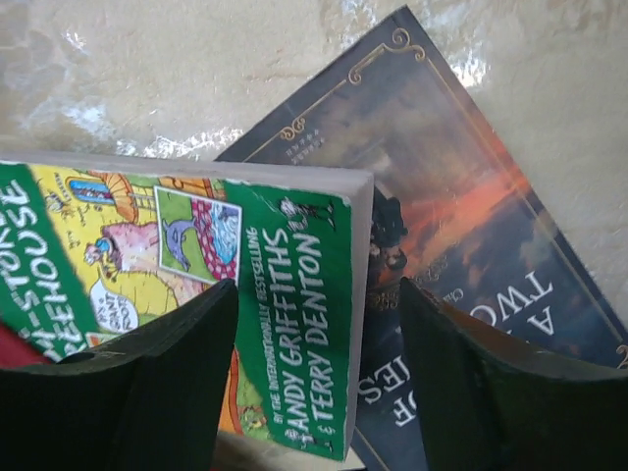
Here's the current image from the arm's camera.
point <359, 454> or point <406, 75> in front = point <406, 75>
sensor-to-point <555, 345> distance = 185 mm
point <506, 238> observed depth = 178 mm
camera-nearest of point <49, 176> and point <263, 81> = point <49, 176>
